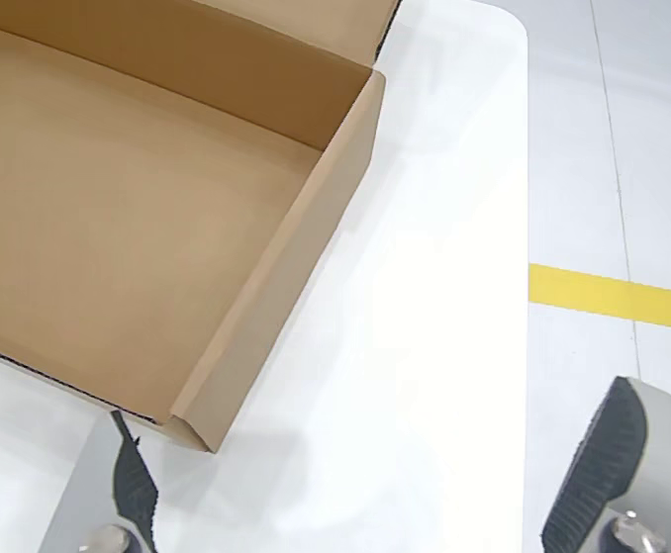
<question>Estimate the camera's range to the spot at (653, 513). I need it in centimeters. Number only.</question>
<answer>6.9</answer>
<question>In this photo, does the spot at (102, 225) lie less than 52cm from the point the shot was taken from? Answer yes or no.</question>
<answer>Yes.</answer>
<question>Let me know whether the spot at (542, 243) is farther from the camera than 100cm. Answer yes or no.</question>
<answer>No.</answer>
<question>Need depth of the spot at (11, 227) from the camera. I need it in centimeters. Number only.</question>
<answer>28.6</answer>
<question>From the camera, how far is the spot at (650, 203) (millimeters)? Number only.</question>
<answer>661</answer>
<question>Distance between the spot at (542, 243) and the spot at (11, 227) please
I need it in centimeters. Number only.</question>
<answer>56.3</answer>
